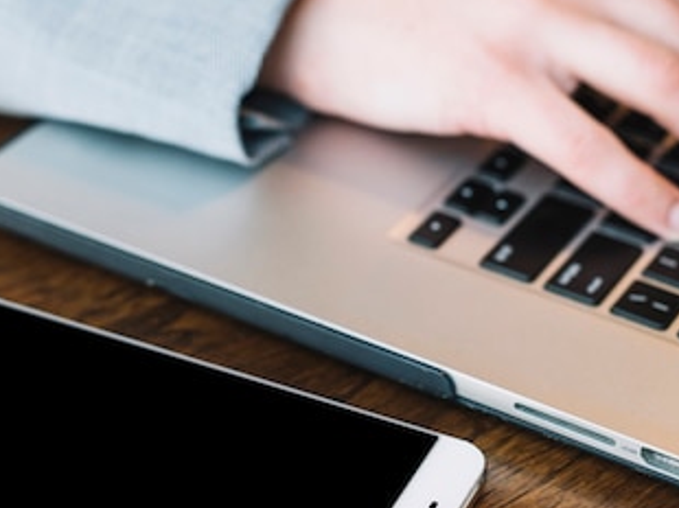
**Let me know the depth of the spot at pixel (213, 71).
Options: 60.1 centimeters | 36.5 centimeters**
60.1 centimeters

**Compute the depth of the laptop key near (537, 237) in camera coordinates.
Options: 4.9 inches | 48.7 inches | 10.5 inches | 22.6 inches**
22.6 inches

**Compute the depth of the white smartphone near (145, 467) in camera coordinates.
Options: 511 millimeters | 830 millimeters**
511 millimeters

